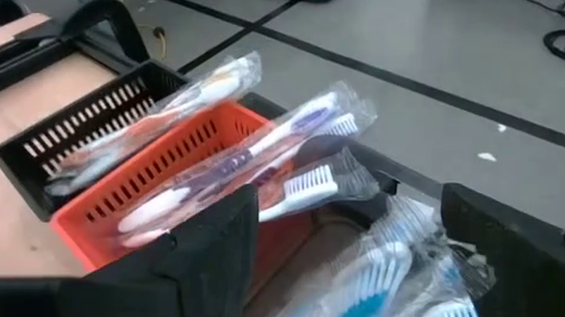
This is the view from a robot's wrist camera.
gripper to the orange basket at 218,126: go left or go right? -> left
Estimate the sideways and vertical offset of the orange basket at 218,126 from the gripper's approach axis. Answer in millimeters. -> left 89; down 53
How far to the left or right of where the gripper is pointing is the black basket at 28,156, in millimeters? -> left 248
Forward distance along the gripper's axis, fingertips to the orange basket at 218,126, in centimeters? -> 20.7
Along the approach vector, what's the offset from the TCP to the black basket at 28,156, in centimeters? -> 19.6
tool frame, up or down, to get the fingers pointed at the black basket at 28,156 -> down
